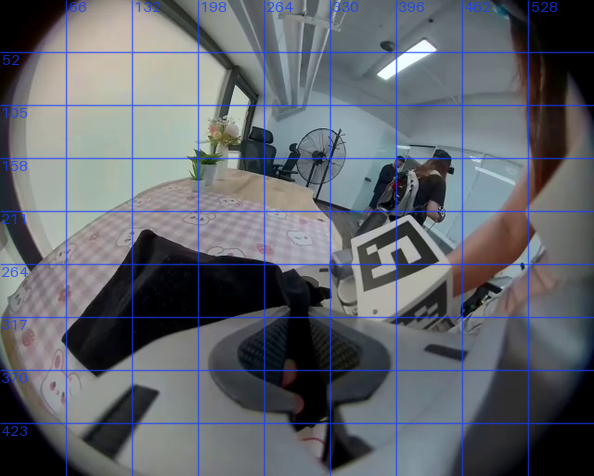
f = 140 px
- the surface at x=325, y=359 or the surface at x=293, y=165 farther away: the surface at x=293, y=165
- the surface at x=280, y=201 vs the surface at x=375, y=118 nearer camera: the surface at x=280, y=201
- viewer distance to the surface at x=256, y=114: 181.1 cm
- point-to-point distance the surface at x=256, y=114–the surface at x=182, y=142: 158.2 cm
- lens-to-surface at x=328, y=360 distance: 7.8 cm
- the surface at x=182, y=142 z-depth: 85.0 cm
